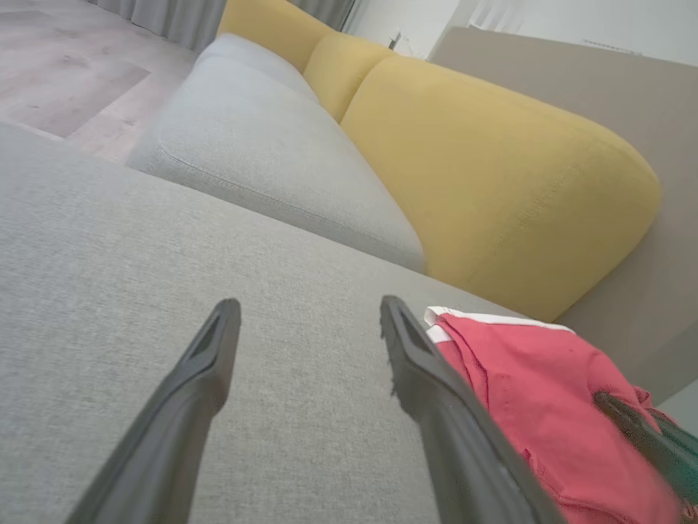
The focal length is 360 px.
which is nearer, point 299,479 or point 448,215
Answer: Point 299,479.
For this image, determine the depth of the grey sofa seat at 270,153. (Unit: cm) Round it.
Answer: Approximately 62 cm.
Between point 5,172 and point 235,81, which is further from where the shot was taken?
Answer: Point 235,81.
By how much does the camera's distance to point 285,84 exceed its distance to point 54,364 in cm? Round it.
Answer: Approximately 134 cm.
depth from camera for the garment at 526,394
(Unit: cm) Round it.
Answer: Approximately 25 cm.
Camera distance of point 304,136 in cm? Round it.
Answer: Approximately 80 cm.
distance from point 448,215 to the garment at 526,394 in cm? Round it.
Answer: Approximately 57 cm.
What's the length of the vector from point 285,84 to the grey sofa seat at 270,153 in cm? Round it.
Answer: Approximately 104 cm.
